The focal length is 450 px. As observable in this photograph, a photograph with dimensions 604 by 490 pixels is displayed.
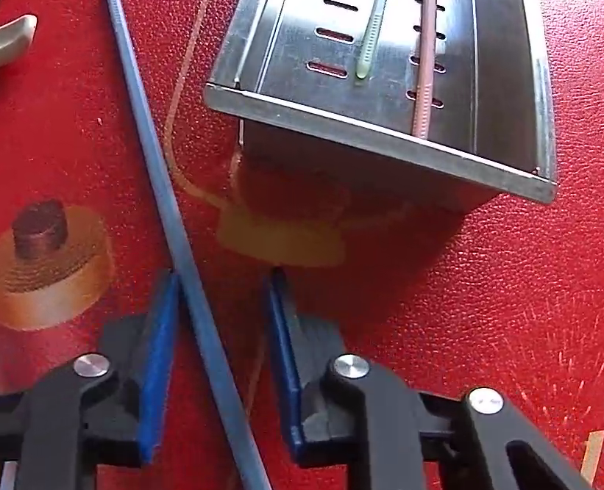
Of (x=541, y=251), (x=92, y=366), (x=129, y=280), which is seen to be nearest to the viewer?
(x=92, y=366)

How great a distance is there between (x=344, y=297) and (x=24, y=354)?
10.2cm

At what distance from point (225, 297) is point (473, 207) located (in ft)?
0.28

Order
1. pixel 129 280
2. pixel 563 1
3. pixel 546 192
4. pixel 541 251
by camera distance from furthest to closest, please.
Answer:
pixel 563 1
pixel 541 251
pixel 129 280
pixel 546 192

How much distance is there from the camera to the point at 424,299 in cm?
14.2

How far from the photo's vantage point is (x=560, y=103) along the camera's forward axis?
0.549 feet

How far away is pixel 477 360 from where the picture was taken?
14.1cm

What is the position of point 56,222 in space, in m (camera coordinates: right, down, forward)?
(-0.078, -0.005, 0.131)

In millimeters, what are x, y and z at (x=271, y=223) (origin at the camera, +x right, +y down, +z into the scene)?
(-10, -7, 141)

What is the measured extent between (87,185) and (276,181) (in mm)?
62

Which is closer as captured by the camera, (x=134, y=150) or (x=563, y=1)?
(x=134, y=150)

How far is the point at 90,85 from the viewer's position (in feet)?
0.47

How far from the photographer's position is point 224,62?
0.10 metres

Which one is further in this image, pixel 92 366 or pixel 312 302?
pixel 312 302

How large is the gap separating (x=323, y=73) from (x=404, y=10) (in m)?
0.05

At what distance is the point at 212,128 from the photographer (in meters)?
0.14

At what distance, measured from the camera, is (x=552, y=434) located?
139 mm

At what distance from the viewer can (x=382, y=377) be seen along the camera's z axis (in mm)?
83

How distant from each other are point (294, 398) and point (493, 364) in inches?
3.53

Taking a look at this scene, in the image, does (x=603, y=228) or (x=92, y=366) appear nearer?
(x=92, y=366)

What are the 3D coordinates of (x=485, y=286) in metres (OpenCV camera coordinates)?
(0.063, 0.016, 0.146)

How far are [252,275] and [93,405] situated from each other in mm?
71

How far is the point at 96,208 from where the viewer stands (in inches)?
5.27
